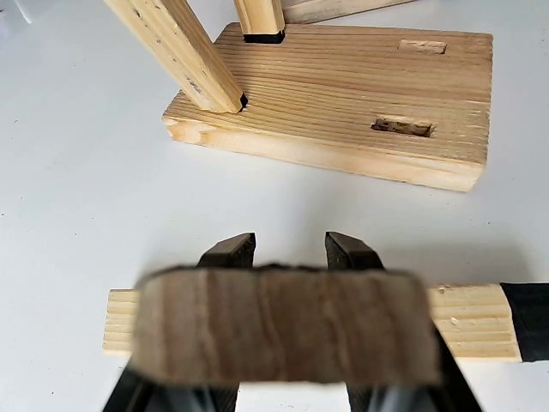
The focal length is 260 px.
distance camera pixel <473, 229>
about 156 mm
distance camera pixel <310, 281>
about 63 mm
distance camera pixel <316, 239>
about 166 mm
distance camera pixel <271, 116>
about 187 mm
distance camera pixel <280, 298>
about 61 mm
distance camera pixel <352, 202>
about 175 mm
